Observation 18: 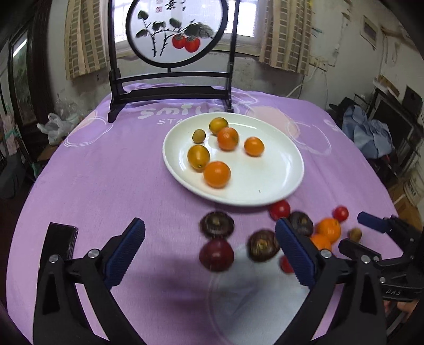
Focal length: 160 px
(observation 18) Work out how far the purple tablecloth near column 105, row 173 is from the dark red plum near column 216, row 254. approx. 9.4 inches
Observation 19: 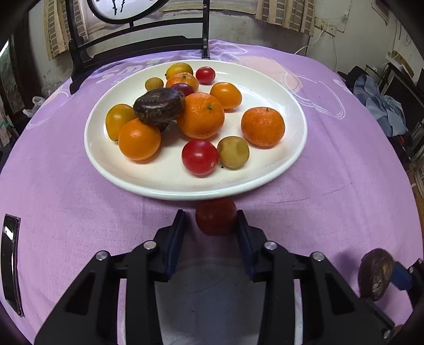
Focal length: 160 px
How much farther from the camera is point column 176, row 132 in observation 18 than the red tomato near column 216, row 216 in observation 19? 8.0 inches
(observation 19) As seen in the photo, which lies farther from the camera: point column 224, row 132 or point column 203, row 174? point column 224, row 132
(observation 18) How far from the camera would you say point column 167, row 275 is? approx. 6.3 inches
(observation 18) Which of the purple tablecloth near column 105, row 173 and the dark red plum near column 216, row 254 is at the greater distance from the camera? the purple tablecloth
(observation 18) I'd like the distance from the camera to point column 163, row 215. approx. 8.4 inches
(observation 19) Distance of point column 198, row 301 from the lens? approx. 3.6 inches
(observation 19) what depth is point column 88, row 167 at approx. 5.8 inches
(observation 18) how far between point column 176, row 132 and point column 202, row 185 approx. 5.1 inches
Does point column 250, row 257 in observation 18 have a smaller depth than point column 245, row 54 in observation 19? yes
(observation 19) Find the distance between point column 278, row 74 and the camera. approx. 10.3 inches
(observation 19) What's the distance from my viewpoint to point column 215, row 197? approx. 3.9 inches
